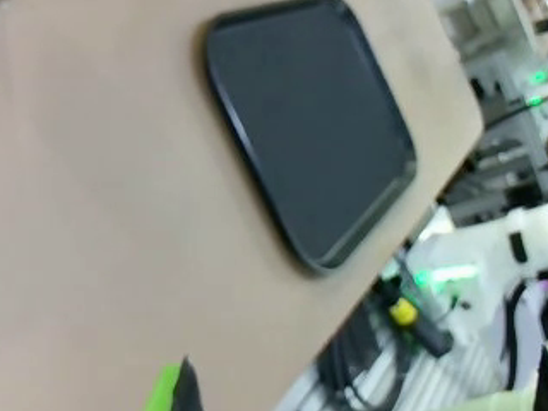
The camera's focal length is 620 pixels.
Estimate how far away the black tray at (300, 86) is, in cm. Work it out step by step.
Real size ≈ 26.2 cm
Edges: (262, 8), (368, 231)
Size in pixels = √((368 - 262)² + (231 - 8)²) = 247 px
Distance = focal length × real size / size in pixels = 620 × 26.2 / 247 = 65.8 cm
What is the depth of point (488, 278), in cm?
104.4
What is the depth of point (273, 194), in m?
0.536
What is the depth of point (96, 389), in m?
0.347
